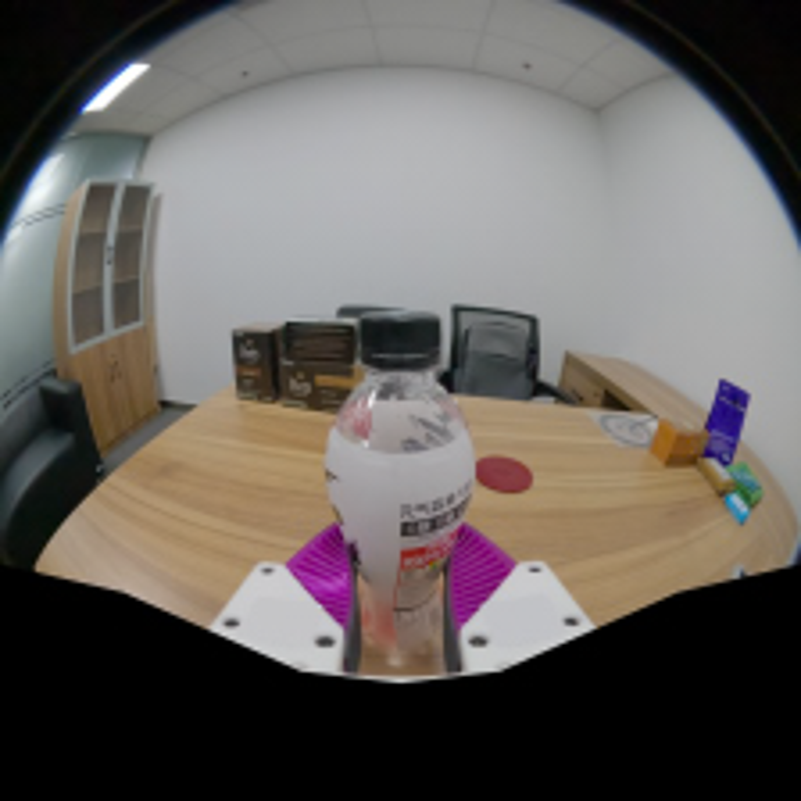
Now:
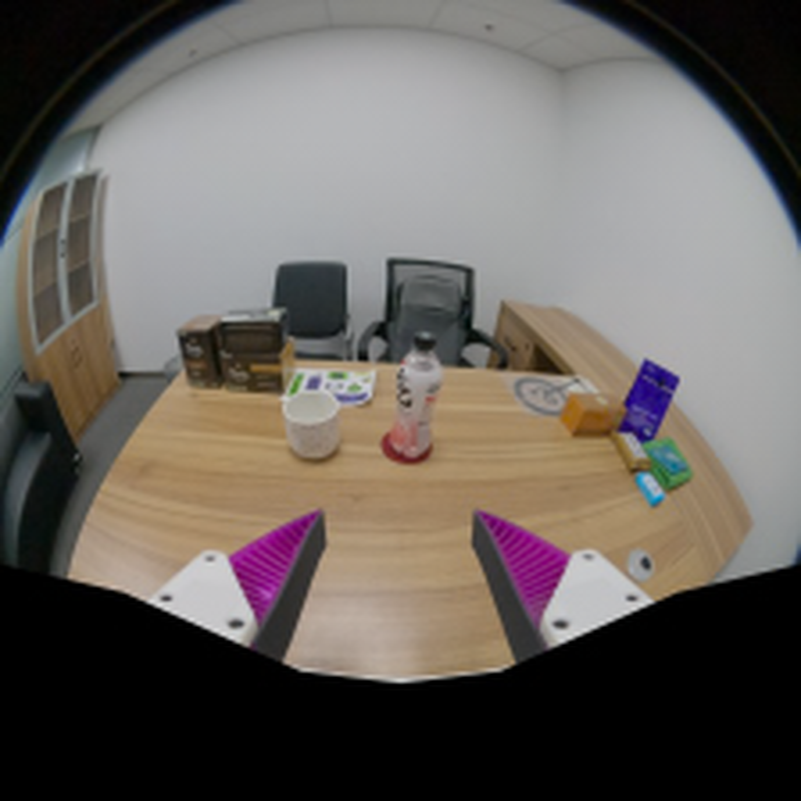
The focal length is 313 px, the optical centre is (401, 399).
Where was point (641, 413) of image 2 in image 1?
[720, 437]
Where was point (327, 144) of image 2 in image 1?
[388, 188]
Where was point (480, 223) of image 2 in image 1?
[540, 274]
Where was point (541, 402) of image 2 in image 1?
[628, 435]
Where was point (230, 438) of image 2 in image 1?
[282, 451]
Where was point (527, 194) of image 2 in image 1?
[582, 243]
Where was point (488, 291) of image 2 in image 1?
[548, 345]
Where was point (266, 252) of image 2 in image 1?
[325, 295]
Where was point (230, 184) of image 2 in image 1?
[290, 221]
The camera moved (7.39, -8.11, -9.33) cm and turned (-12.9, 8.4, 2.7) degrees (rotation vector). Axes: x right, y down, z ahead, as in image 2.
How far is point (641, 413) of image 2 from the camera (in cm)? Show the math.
Match in image 1: (720, 437)
Lens distortion: too large to triangulate
Estimated depth: about 59.8 cm
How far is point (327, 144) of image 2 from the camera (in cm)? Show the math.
Match in image 1: (388, 188)
Lens distortion: too large to triangulate
Estimated depth: about 122.8 cm
